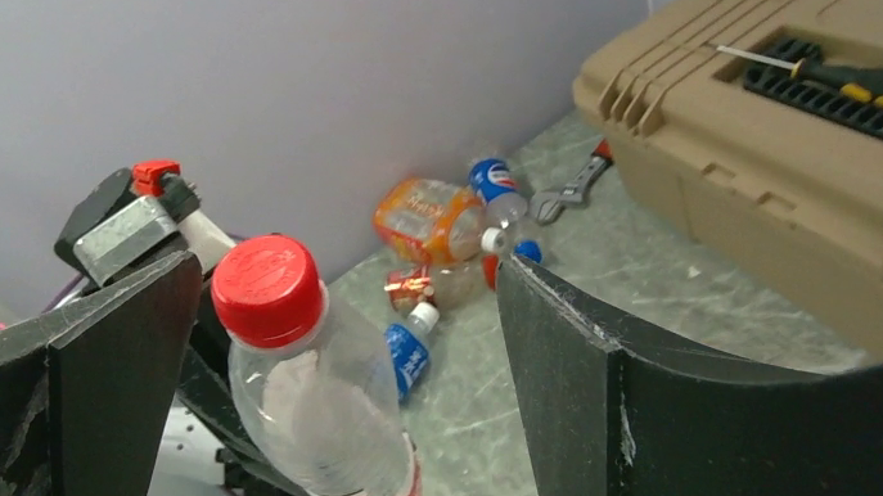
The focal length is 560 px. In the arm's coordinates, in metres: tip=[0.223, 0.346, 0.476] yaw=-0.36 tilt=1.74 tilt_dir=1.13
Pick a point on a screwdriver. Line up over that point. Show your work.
Screwdriver: at (872, 86)
Going straight down, the gripper lands: below the image
Gap right in the image ≈ 0.278 m
Gap up in the image ≈ 0.246 m
Image right, in the arm's axes = (cos(yaw), sin(yaw)) = (cos(-0.36), sin(-0.36)) = (0.936, -0.352)
Image up, in the arm's axes = (-sin(yaw), cos(yaw)) = (0.352, 0.936)
Move = gap right × image right + gap up × image up = 0.278 × (0.936, -0.352) + 0.246 × (0.352, 0.936) = (0.347, 0.132) m
Goal = tip + move = (0.223, 0.346) + (0.347, 0.132) = (0.570, 0.478) m
Distance to move = √(0.347² + 0.132²) = 0.371 m
Lined up before the move (within 0.02 m)? 0.371 ≥ 0.02, so no
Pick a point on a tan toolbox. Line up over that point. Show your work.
Tan toolbox: at (770, 180)
Going straight down, the gripper lands: below the image
Gap right in the image ≈ 0.199 m
Gap up in the image ≈ 0.220 m
Image right, in the arm's axes = (cos(yaw), sin(yaw)) = (cos(-0.36), sin(-0.36)) = (0.936, -0.352)
Image up, in the arm's axes = (-sin(yaw), cos(yaw)) = (0.352, 0.936)
Move = gap right × image right + gap up × image up = 0.199 × (0.936, -0.352) + 0.220 × (0.352, 0.936) = (0.264, 0.136) m
Goal = tip + move = (0.223, 0.346) + (0.264, 0.136) = (0.487, 0.482) m
Distance to move = √(0.264² + 0.136²) = 0.297 m
Lined up before the move (within 0.02 m)? 0.297 ≥ 0.02, so no
